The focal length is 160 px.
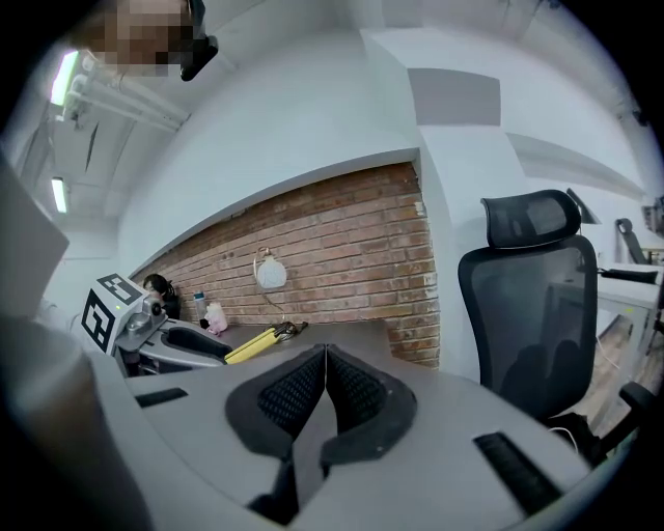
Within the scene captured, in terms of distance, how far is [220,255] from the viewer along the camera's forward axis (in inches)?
35.31

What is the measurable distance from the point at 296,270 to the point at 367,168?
592 millimetres

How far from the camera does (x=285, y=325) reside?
65.8cm

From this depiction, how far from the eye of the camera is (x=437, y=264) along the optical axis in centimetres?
57.1

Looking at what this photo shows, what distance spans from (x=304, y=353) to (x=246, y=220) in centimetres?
92.9

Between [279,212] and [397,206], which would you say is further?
[279,212]

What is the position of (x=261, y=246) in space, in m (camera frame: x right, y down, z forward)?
(-0.371, -0.112, 0.805)

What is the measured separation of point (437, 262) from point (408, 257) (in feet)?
0.40

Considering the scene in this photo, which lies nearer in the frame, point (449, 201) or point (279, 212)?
point (449, 201)

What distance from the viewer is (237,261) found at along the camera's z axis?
33.76 inches

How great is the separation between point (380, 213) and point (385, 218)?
0.03m

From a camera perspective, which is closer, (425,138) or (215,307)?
(425,138)

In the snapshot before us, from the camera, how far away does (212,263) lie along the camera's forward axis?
92.3 cm

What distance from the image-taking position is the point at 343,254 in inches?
27.29

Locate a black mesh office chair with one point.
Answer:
(529, 291)

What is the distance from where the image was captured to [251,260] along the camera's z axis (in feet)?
2.71

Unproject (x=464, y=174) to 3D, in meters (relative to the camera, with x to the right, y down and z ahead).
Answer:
(0.443, -0.306, 0.381)

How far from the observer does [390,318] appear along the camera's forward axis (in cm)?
65.0
